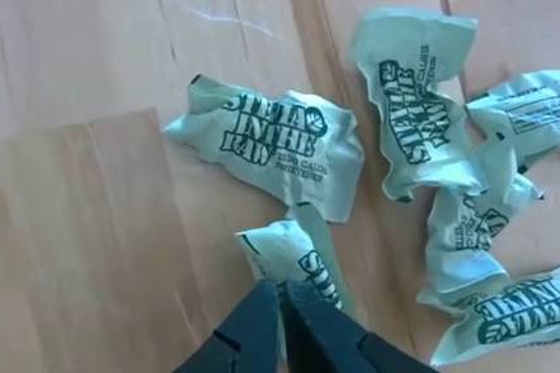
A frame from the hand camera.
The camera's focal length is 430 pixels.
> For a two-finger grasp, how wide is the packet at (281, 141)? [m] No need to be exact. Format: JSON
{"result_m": 0.03}
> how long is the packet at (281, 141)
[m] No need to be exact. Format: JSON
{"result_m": 0.05}
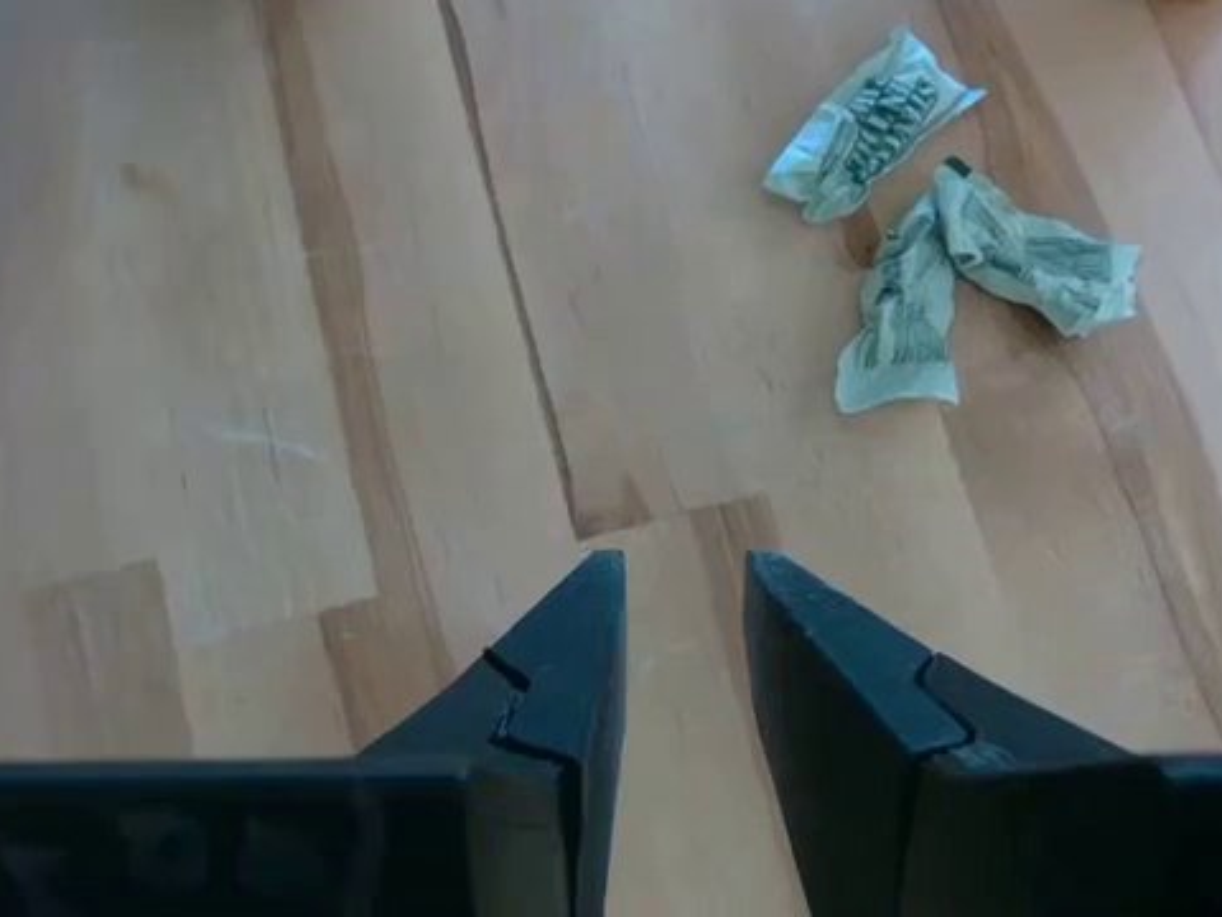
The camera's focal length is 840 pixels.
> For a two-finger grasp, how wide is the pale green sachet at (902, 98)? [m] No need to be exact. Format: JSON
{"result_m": 0.02}
